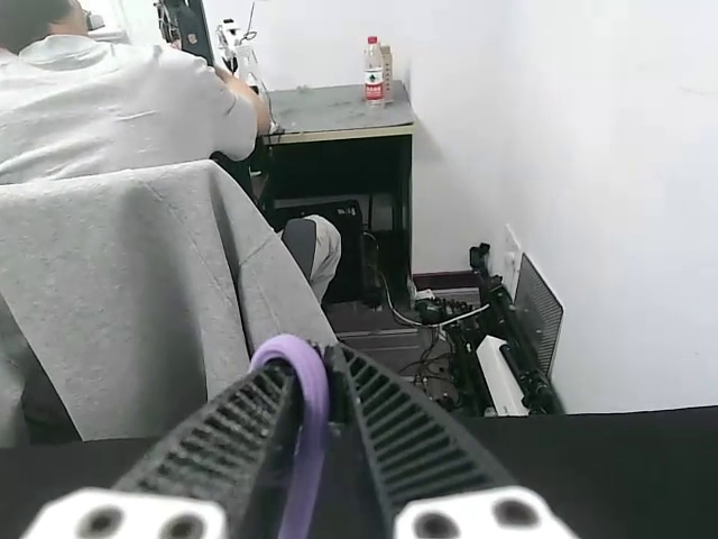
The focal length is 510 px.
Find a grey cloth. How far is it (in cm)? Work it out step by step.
Location: (136, 292)
Edge pixels: (26, 337), (259, 216)
Apparent span = sqrt((259 - 26)^2 + (337 - 216)^2) = 263 px
Actual span: about 30.7 cm
Depth = focal length * actual span / apparent span = 510 * 30.7 / 263 = 59.5 cm
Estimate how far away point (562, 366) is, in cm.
122.3
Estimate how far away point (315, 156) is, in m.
1.760
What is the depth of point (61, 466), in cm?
50.3
